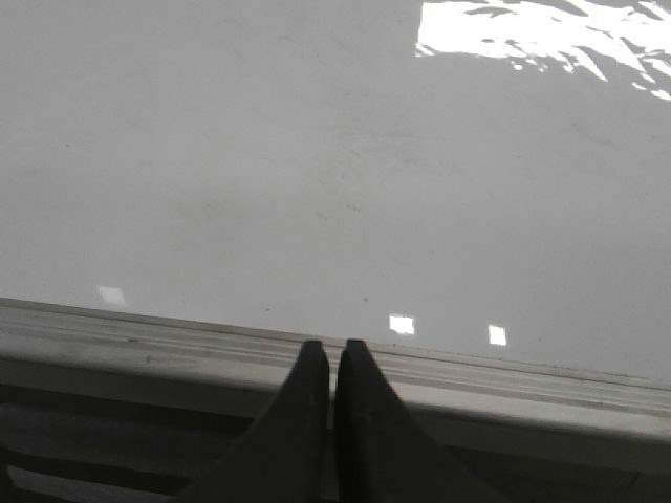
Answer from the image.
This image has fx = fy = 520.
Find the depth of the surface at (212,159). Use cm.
19.1 centimetres

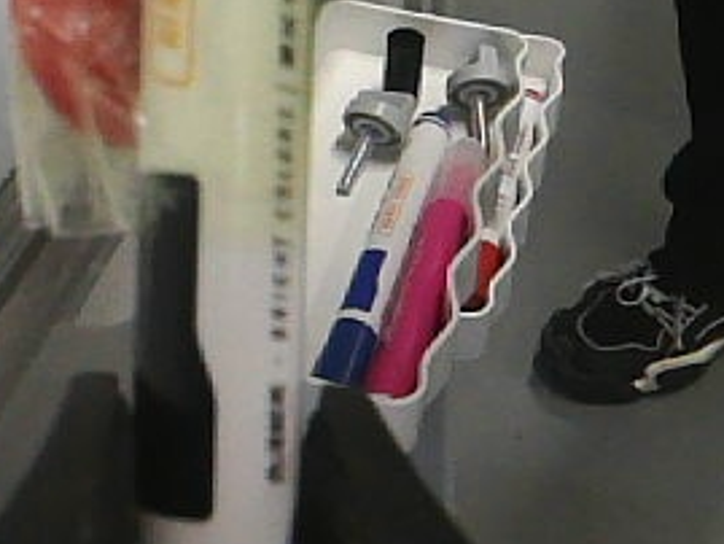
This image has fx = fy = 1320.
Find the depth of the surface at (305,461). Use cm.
10.3 centimetres

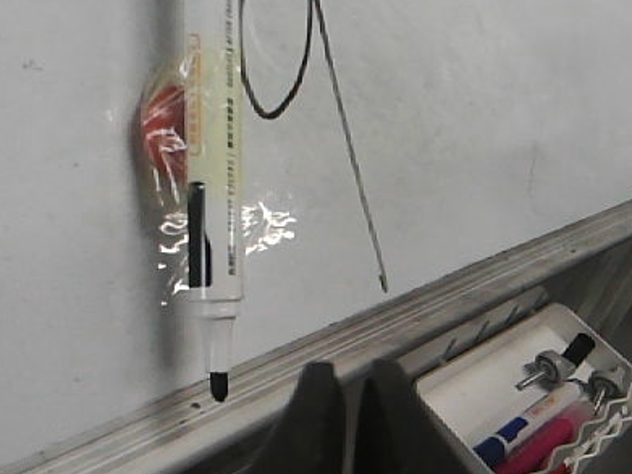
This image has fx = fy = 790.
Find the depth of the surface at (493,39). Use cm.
37.2 centimetres

